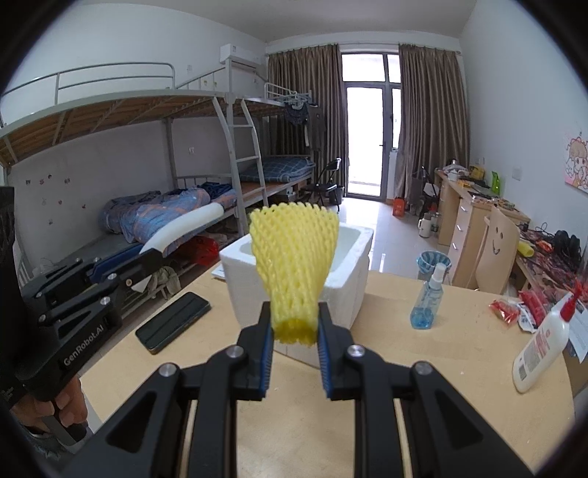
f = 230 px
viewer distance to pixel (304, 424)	0.22 metres
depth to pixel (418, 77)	2.19 metres
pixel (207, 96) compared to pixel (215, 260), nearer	pixel (207, 96)
